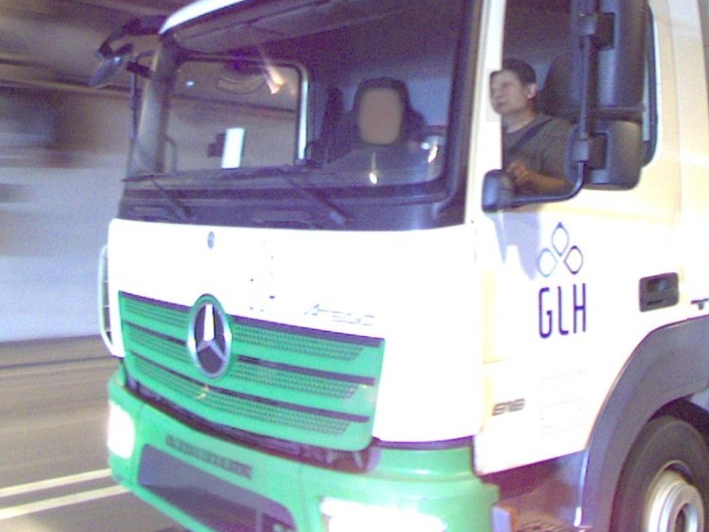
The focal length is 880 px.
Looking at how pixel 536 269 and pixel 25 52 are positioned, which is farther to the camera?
pixel 25 52

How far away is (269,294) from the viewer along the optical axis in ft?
11.2

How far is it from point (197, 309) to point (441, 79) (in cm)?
183

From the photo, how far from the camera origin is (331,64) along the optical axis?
16.1 ft

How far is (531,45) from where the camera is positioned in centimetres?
288

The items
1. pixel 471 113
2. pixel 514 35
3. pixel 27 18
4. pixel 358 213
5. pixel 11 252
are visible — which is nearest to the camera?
pixel 514 35

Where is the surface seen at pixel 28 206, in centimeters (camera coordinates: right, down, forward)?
(-369, -64, 972)

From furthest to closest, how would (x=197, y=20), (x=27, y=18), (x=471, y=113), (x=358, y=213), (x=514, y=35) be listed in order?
(x=27, y=18) > (x=471, y=113) > (x=197, y=20) > (x=358, y=213) > (x=514, y=35)

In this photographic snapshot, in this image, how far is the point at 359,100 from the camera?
5.05 m

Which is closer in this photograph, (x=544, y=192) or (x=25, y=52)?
(x=544, y=192)

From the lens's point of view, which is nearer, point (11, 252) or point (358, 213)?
point (358, 213)

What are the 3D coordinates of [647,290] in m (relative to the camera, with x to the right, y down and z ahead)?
(1.03, 0.08, 3.23)

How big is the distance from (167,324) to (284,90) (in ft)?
4.81

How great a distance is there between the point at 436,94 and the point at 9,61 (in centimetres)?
632

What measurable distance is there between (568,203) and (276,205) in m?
1.14

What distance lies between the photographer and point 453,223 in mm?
2794

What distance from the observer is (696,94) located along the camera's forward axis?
348cm

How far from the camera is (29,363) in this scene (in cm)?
819

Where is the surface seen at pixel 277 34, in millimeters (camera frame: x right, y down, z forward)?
(-349, -1006, 3919)

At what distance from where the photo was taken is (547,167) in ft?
10.7

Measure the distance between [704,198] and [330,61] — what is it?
2220mm

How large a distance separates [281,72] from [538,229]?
92.4 inches

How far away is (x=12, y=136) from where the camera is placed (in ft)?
31.4
